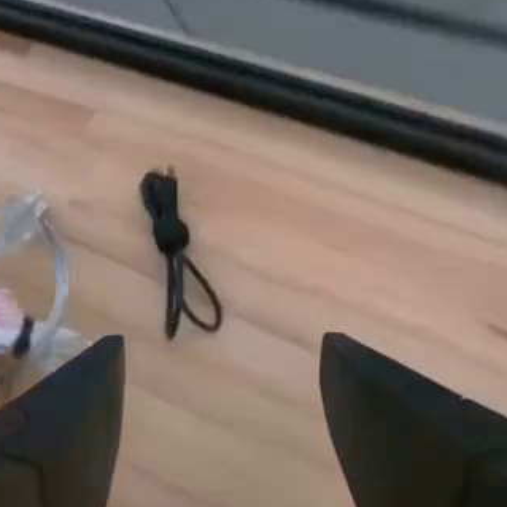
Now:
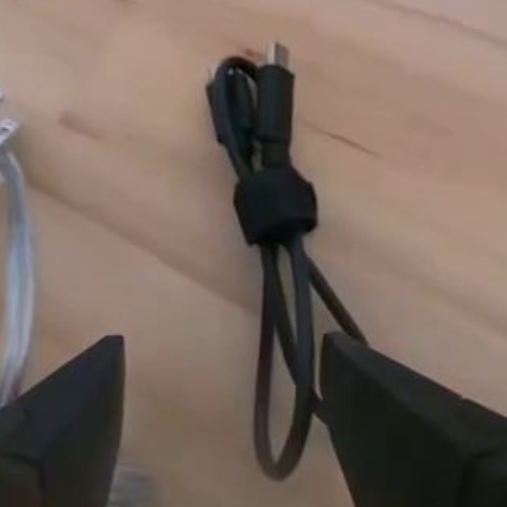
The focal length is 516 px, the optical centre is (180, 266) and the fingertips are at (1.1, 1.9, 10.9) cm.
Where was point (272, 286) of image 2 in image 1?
[171, 270]
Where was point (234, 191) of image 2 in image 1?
[153, 230]
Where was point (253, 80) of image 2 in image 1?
[161, 182]
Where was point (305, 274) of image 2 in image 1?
[184, 264]
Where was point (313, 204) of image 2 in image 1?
[187, 234]
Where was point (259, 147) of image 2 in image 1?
[164, 210]
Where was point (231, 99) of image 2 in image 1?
[150, 191]
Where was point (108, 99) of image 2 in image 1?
[91, 192]
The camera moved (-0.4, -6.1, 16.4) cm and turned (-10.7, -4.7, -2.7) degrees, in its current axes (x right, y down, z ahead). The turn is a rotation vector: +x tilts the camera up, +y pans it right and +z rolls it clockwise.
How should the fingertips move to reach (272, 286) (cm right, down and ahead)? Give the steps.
Match in image 1: (171, 270)
Lens distortion: small
Corrected for the turn = (171, 270) rotated by (10.7, 4.7, 2.7) degrees = (216, 173)
Parallax in y = 173 - 286 = -113 px
Pixels from centre = 173 - 266 = -93 px
Depth = (focal length × move down - pixels from centre × move ahead) / parallax = (516 × (-6.1) - (-93) × 16.4) / (-113) = (-3147.6 - (-1525.2)) / (-113) = -1622.4 / (-113) = 14.4 cm
Right of the camera = (x - centre x) × depth / focal length = (272 - 180) × 14.4 / 516 = 2.6 cm
Down from the camera = (y - centre y) × depth / focal length = (286 - 266) × 14.4 / 516 = 0.6 cm
From the fingertips = (right, down, depth) - fingertips = (2.6, 0.6, 14.4) - (1.1, 1.9, 10.9) = (1.5, -1.3, 3.5) cm
Between the fingers? no
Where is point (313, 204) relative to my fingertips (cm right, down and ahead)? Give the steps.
Match in image 1: (187, 234)
Lens distortion: small
Corrected for the turn = (187, 234) rotated by (10.7, 4.7, 2.7) degrees = (234, 136)
Parallax in x = 234 - 313 = -79 px
Pixels from centre = 234 - 180 = 54 px
Depth = (focal length × move right - pixels from centre × move ahead) / parallax = (516 × (-0.4) - 54 × 16.4) / (-79) = (-206.4 - 885.6) / (-79) = -1092 / (-79) = 13.8 cm
Right of the camera = (x - centre x) × depth / focal length = (313 - 180) × 13.8 / 516 = 3.6 cm
Down from the camera = (y - centre y) × depth / focal length = (204 - 266) × 13.8 / 516 = -1.7 cm
From the fingertips = (right, down, depth) - fingertips = (3.6, -1.7, 13.8) - (1.1, 1.9, 10.9) = (2.5, -3.6, 2.9) cm
Between the fingers? no
